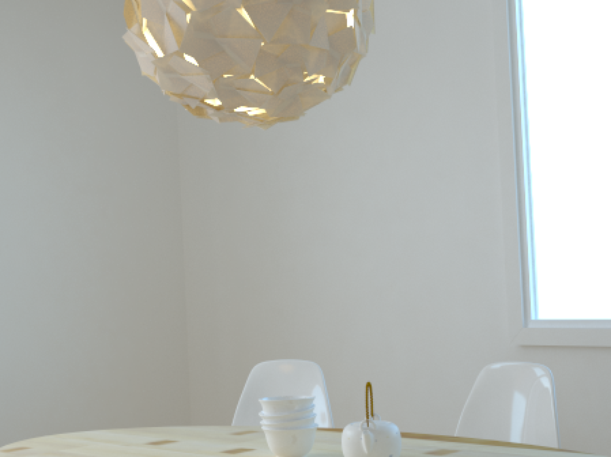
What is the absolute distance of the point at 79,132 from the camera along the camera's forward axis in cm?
545

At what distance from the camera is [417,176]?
4.87 m

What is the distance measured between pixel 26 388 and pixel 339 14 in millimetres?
2896

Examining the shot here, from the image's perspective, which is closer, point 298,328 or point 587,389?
point 587,389

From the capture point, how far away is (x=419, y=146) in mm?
4858

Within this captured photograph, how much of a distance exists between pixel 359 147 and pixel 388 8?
0.58 m

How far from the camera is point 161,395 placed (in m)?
5.71

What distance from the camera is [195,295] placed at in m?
5.80

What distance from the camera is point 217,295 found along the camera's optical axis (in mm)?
5695

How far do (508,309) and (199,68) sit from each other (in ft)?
6.82

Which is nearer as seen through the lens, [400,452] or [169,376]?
[400,452]

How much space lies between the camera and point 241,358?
5.58 m

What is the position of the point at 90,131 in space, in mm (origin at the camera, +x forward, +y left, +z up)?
(5492, 986, 446)

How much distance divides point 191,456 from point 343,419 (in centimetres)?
197

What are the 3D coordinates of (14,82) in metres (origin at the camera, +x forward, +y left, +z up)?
(5.21, 1.27, 0.64)

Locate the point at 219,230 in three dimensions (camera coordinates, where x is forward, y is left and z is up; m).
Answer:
(5.68, 0.41, -0.01)

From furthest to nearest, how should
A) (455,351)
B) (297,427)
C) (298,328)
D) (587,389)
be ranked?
(298,328), (455,351), (587,389), (297,427)

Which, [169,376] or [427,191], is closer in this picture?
[427,191]

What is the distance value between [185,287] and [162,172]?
0.57 m

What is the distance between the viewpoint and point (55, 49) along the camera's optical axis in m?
5.37

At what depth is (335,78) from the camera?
117 inches

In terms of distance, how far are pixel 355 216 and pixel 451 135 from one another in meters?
0.59

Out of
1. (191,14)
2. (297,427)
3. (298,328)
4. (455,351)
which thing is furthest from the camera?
(298,328)
